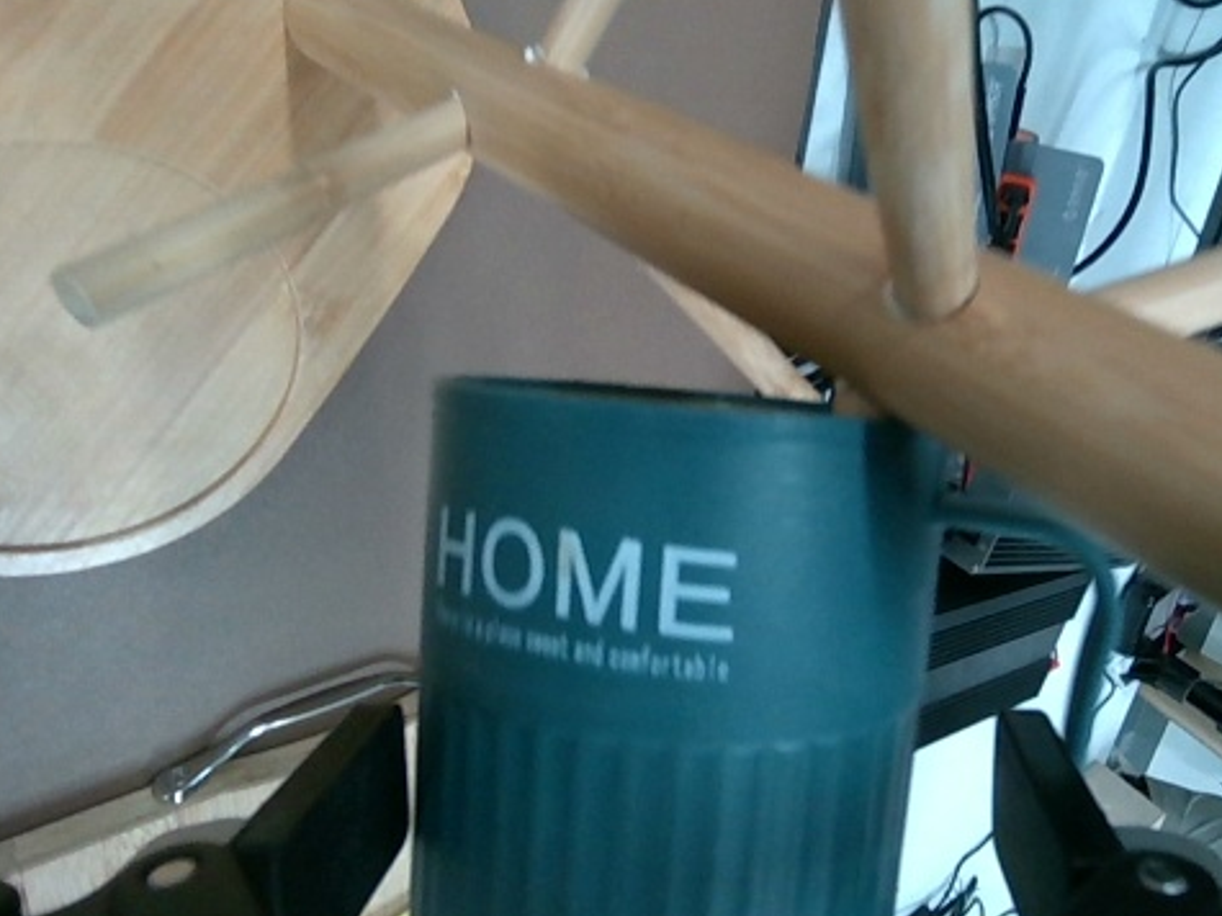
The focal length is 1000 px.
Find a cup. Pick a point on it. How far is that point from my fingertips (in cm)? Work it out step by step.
Where the fingertips would meet: at (699, 766), depth ≈ 16.4 cm
Cup: at (677, 595), depth ≈ 12.0 cm
Ahead = object depth − fingertip depth = 12.0 − 16.4 = -4.4 cm
Right of the fingertips ≈ 0.0 cm
Down from the fingertips ≈ -3.8 cm
Total distance = √(ahead² + right² + down²) = √((-4.4)² + 0.0² + (-3.8)²) = 5.8 cm
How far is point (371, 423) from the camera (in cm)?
34.9
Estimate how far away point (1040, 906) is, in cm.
12.5
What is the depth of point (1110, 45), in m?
0.544
